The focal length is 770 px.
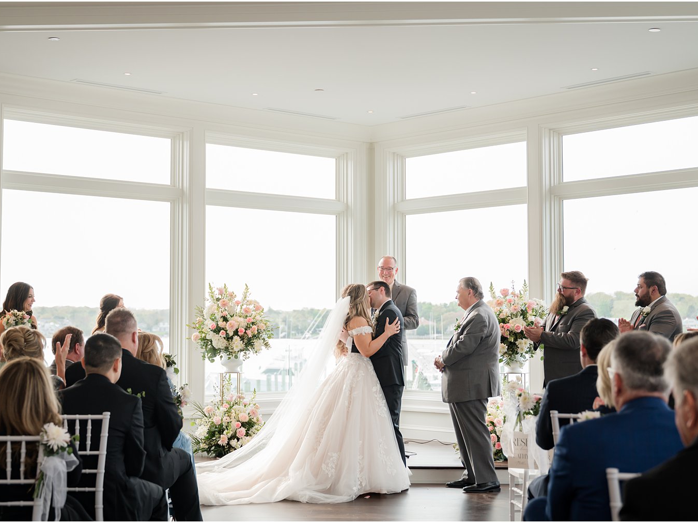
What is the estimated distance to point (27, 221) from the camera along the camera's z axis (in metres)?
7.87

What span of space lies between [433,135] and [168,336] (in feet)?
12.5

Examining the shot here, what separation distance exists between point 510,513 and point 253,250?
476 cm

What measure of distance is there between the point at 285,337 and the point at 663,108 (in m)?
4.87

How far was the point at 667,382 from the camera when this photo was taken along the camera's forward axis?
2.42 m

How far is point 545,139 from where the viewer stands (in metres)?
8.38

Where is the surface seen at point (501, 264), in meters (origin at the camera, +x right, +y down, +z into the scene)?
(1.75, 0.04, 8.82)

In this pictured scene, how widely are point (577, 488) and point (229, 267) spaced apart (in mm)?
6841

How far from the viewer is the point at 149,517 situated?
3.91m

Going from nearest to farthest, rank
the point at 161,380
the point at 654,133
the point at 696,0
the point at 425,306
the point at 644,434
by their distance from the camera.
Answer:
the point at 644,434
the point at 161,380
the point at 696,0
the point at 654,133
the point at 425,306

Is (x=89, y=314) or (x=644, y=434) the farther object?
(x=89, y=314)

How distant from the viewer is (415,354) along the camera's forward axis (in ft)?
30.5

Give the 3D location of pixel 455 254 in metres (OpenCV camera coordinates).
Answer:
(1.28, -0.08, 9.21)

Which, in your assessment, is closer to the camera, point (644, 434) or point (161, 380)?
point (644, 434)

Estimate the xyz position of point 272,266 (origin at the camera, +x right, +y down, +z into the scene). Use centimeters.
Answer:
(-92, 6, 931)

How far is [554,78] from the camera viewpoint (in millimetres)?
7525

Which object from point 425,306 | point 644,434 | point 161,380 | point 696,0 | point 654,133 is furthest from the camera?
point 425,306

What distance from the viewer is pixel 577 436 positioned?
7.98ft

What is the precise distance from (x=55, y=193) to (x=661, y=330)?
5966mm

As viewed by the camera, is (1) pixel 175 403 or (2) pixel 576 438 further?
(1) pixel 175 403

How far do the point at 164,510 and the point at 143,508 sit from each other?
0.45 meters

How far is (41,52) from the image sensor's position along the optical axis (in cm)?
679

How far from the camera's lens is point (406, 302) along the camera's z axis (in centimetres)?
803
